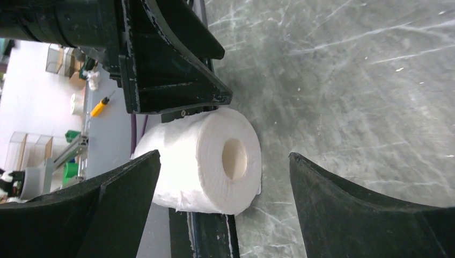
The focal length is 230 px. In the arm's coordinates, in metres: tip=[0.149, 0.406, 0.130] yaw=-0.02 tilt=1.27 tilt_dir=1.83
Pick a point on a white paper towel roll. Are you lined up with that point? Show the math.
White paper towel roll: pixel (214, 161)
Going straight down, the gripper lands at: (303, 171)
Error right in the picture ~ -0.048 m
Error up in the picture ~ 0.007 m
Picture right, in the arm's axes = (cos(yaw), sin(yaw)) = (cos(-0.02), sin(-0.02)) = (1.000, -0.020)
Picture up, in the arm's axes = (-sin(yaw), cos(yaw)) = (0.020, 1.000)
Move = error right * picture right + error up * picture up = -0.048 * (1.000, -0.020) + 0.007 * (0.020, 1.000) = (-0.048, 0.008) m
Goal = tip + move = (0.149, 0.406) + (-0.048, 0.008) = (0.101, 0.414) m
Distance to move = sqrt((-0.048)**2 + 0.008**2) = 0.049 m
Lined up (within 0.02 m)? 0.049 >= 0.02, so no
